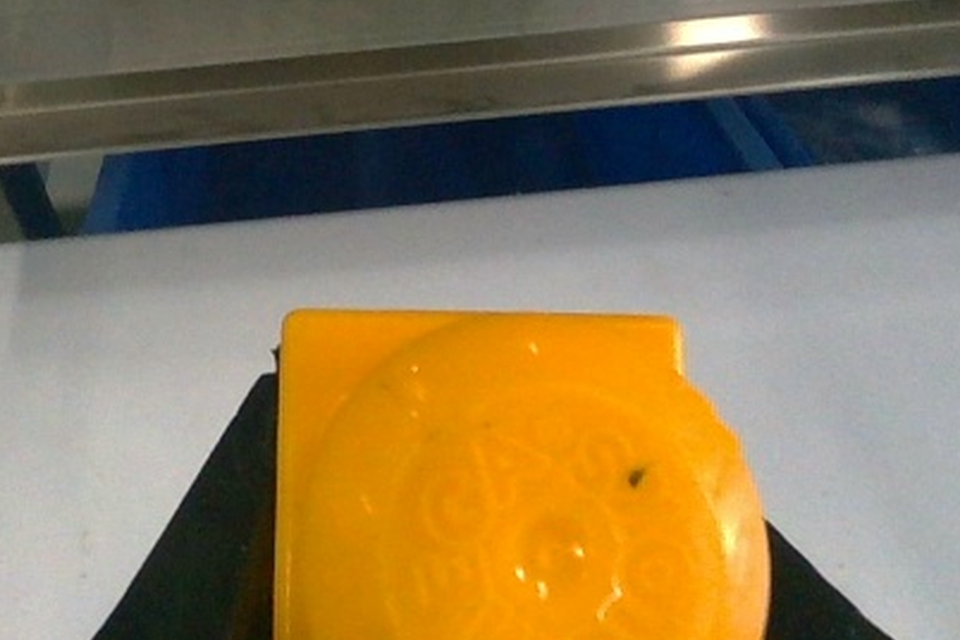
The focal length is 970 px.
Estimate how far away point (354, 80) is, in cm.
32.8
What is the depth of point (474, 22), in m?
0.299
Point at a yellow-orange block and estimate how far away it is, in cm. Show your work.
Location: (517, 533)
Edge pixels: (280, 532), (765, 532)
Span in the image = 765 - 280 = 485 px
Physical span ≈ 3.3 cm
Distance = focal length × physical span / span in the image = 970 × 3.3 / 485 = 6.6 cm
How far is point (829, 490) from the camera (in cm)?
31.1
